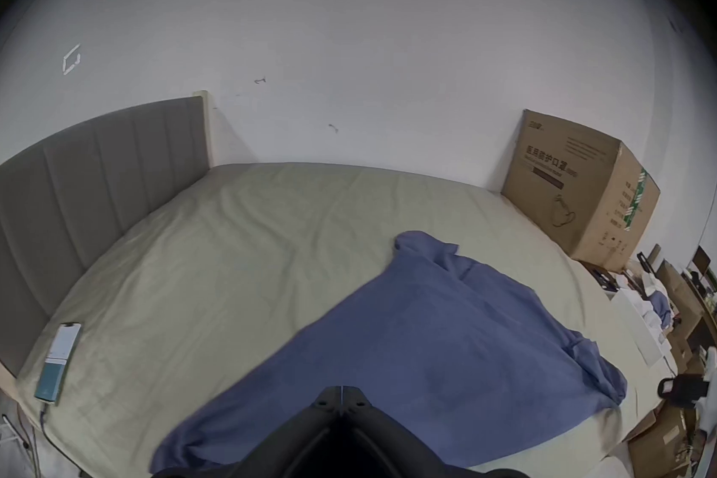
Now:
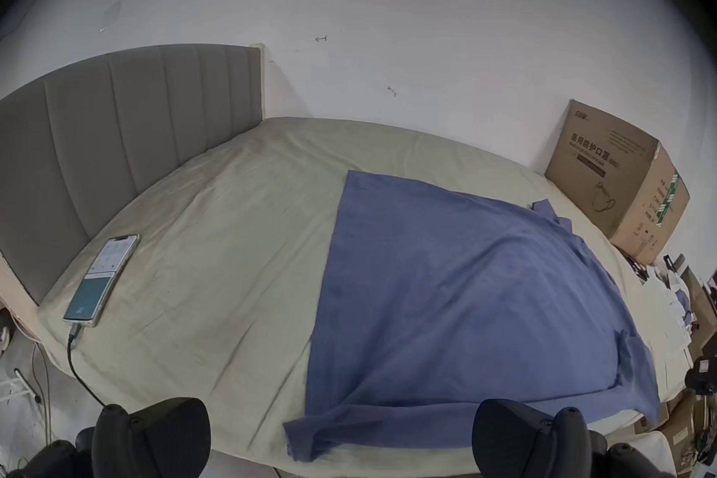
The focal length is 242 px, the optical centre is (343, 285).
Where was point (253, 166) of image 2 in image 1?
[178, 240]
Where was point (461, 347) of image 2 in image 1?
hidden
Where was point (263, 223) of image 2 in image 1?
[170, 314]
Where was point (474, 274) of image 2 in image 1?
[359, 362]
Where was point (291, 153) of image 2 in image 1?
[217, 218]
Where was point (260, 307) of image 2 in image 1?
[159, 404]
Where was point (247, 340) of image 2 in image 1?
[149, 431]
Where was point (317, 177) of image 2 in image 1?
[229, 252]
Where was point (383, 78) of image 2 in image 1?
[323, 115]
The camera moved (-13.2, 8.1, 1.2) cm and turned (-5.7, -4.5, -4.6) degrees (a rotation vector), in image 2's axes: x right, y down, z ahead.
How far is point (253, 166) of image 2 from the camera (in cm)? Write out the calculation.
Match in image 1: (178, 240)
Lens distortion: too large to triangulate
Depth ≈ 46.6 cm
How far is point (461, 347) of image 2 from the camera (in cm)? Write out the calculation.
Match in image 1: hidden, so can't triangulate
Depth ≈ 21.2 cm
